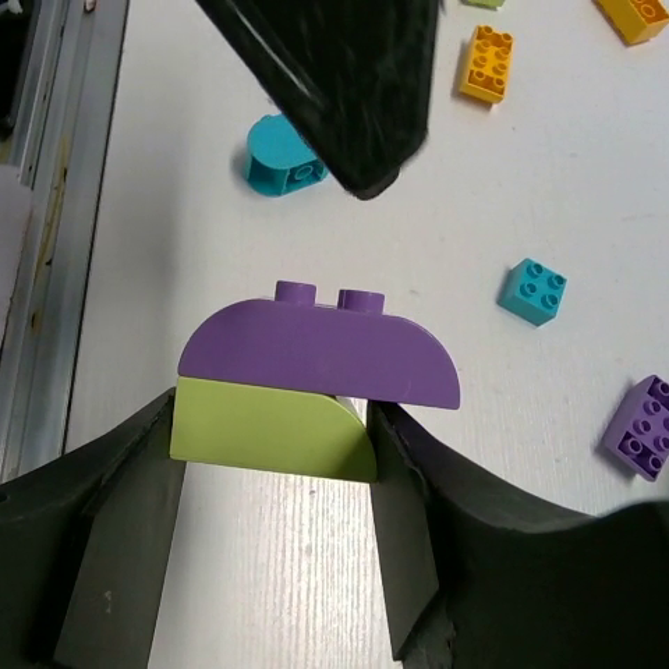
The distance between the camera and the lime green lego located at [268, 429] comes out to 0.12 m.
The breadth of the lime green lego located at [268, 429] is about 0.02 m.
In real life, the lime green lego located at [268, 429] is about 0.04 m long.
Looking at the cyan rounded lego located at [280, 154] and the rounded purple lego located at [322, 361], the camera sits closer to the rounded purple lego.
